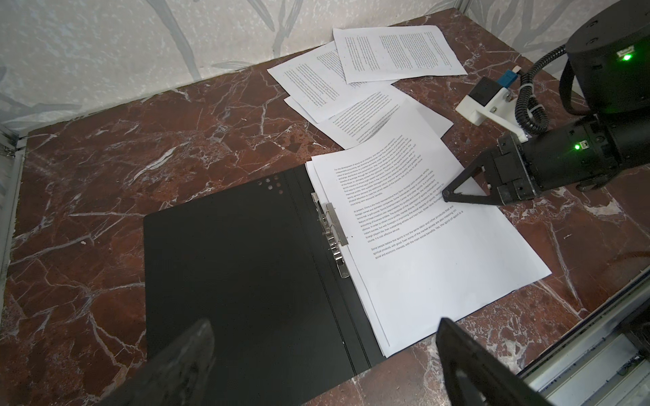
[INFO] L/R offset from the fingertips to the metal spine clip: 18 millimetres to the right
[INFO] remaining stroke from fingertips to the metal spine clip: 238 millimetres
